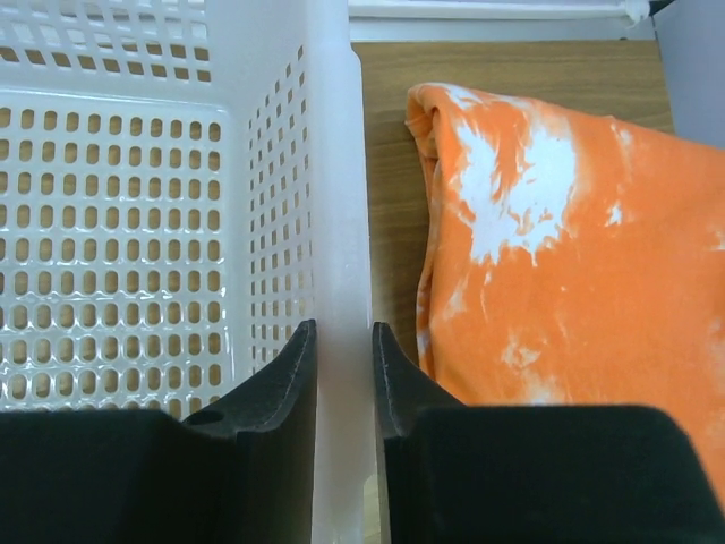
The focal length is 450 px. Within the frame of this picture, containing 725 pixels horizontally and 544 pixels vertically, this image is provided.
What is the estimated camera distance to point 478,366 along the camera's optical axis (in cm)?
23.6

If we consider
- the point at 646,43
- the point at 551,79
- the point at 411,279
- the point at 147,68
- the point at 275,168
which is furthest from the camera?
the point at 646,43

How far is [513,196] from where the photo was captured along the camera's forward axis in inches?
9.75

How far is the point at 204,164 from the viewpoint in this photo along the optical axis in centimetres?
23.0

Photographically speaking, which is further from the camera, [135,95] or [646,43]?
[646,43]

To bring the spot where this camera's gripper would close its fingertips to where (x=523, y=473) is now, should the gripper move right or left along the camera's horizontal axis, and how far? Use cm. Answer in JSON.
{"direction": "right", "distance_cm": 1.7}

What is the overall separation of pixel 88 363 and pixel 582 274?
26.8 cm

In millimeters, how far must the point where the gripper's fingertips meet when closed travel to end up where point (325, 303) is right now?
19

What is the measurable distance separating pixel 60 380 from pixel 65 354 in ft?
0.039

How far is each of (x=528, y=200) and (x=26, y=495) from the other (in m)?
0.257

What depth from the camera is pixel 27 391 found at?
0.196m

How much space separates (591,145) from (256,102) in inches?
7.90

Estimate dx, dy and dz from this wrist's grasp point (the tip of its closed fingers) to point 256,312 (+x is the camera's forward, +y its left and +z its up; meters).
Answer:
(0.059, 0.045, 0.002)

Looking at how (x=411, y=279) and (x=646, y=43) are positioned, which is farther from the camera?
(x=646, y=43)

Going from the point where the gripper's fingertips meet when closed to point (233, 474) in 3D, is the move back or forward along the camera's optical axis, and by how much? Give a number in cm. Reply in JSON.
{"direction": "back", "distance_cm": 9.3}

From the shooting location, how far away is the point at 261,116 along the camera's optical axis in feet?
0.660

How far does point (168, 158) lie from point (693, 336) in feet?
1.050

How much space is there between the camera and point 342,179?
0.140 m

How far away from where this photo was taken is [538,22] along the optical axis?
0.334 meters

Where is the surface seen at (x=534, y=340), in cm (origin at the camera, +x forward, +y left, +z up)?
(24.9, -9.5, -3.7)

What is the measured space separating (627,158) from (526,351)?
14.4cm

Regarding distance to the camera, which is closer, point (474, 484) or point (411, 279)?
point (474, 484)

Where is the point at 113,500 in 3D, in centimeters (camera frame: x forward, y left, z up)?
(3.5, 2.0, -1.8)

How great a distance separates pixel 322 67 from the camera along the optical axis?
5.63 inches

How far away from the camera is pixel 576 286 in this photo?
26.2 centimetres

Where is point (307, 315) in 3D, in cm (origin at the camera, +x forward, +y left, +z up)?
(15.0, 2.0, -1.4)

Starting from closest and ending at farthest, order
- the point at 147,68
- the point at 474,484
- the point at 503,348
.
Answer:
1. the point at 474,484
2. the point at 147,68
3. the point at 503,348
